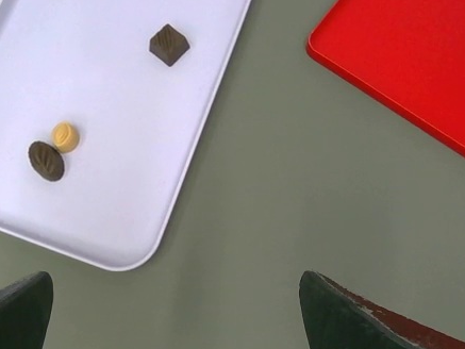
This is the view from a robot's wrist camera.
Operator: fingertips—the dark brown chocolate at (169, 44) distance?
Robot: About 272 mm.
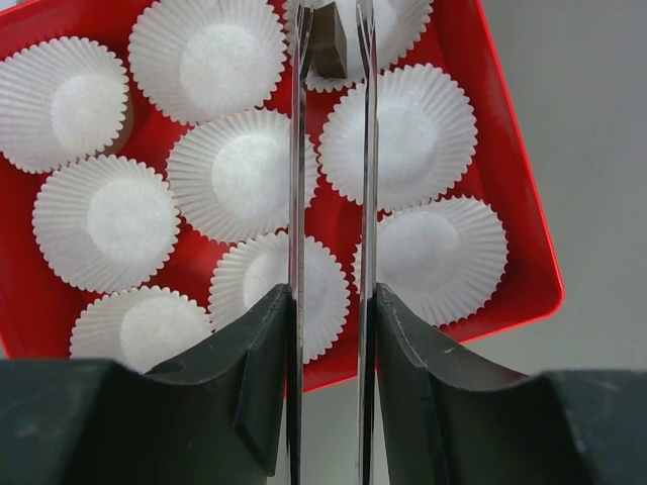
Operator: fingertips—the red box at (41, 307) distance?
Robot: About 161 mm.
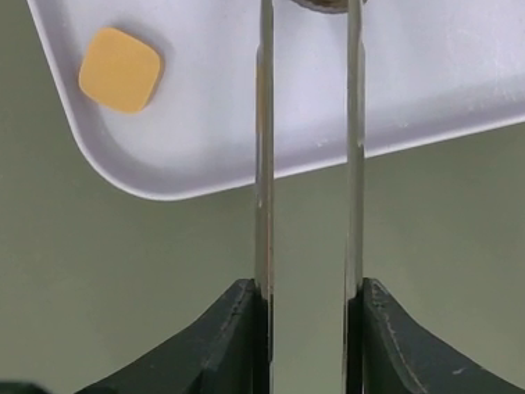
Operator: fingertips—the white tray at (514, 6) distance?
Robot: About 138 mm.
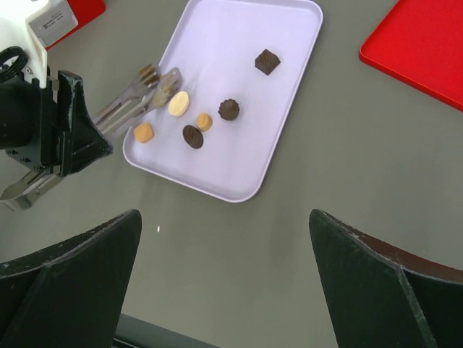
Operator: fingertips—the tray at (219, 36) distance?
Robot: About 373 mm.
